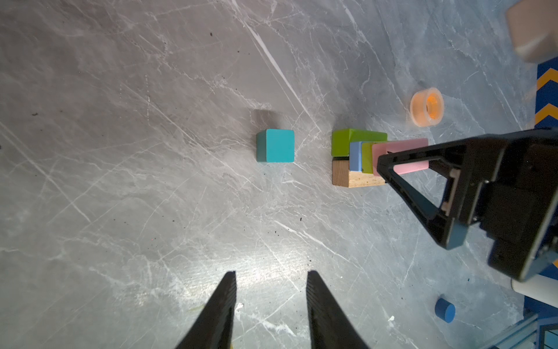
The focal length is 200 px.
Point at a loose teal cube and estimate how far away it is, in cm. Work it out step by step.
Pixel: (275, 145)
Opposite edges: (275, 129), (275, 162)
Span in pixels = 162 - 129 = 33 px
Physical span ≈ 3.0 cm
Depth = focal length · physical span / span in pixels = 200 · 3.0 / 33 = 18.2 cm
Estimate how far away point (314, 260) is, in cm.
24.3
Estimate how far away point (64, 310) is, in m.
0.156
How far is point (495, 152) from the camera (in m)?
0.099
